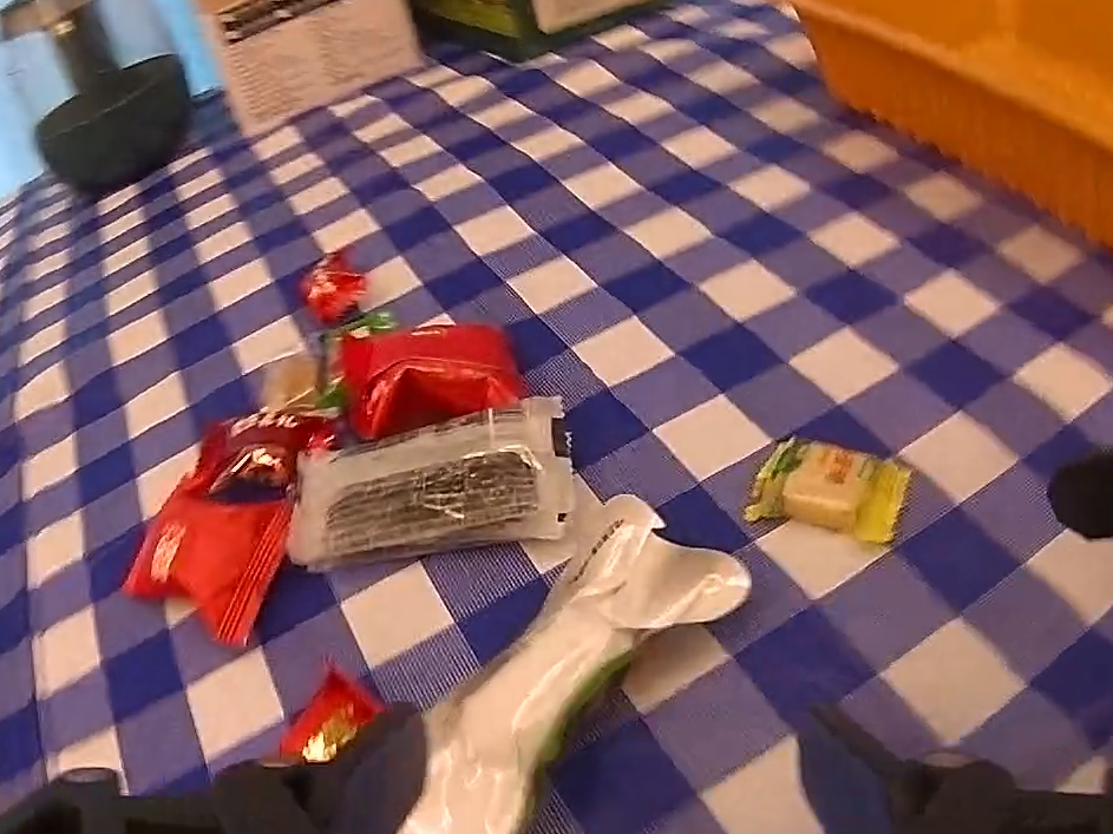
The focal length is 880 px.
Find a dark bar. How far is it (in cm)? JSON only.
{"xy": [433, 497], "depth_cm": 25.3}
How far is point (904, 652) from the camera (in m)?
0.216
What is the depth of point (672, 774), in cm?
20.5
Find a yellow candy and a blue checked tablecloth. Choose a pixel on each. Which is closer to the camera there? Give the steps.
Yellow candy: at (829, 493), depth ≈ 24.0 cm
Blue checked tablecloth: at (758, 255), depth ≈ 33.4 cm
Compare the depths: 24.0 < 33.4
Closer to the camera: yellow candy
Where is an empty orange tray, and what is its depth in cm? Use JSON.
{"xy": [1077, 78], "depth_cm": 41.6}
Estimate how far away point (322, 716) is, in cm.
21.1
